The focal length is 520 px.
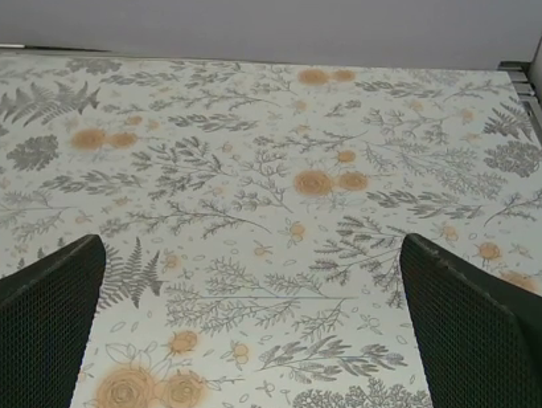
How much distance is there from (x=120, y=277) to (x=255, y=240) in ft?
0.401

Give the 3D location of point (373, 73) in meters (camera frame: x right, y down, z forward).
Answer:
(0.134, -0.170, 0.675)

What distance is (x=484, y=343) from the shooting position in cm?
9.8

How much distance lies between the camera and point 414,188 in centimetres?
52.1

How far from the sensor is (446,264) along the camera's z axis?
0.119 metres

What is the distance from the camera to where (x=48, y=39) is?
29.77 inches

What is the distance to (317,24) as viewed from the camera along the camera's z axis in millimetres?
691

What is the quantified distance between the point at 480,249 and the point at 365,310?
0.414ft

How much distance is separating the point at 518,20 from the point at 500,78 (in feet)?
0.260

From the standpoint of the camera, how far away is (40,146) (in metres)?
0.574

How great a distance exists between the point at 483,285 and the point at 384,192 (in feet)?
1.371

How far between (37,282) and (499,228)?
45.5 cm

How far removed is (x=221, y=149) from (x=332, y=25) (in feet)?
0.843

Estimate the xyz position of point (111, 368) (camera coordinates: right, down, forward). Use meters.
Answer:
(-0.118, 0.122, 0.386)

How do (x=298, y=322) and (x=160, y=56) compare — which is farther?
(x=160, y=56)

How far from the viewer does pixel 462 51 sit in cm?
69.6

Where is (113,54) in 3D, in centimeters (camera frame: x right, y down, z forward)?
(-22.8, -21.5, 73.4)

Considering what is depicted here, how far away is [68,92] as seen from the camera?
25.75 inches

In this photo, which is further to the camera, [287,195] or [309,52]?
[309,52]

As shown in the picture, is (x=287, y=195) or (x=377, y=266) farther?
(x=287, y=195)

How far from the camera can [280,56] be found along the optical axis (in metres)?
0.729

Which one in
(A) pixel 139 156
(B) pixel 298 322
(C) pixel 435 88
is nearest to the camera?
(B) pixel 298 322

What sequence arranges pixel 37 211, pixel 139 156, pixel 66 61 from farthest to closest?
1. pixel 66 61
2. pixel 139 156
3. pixel 37 211
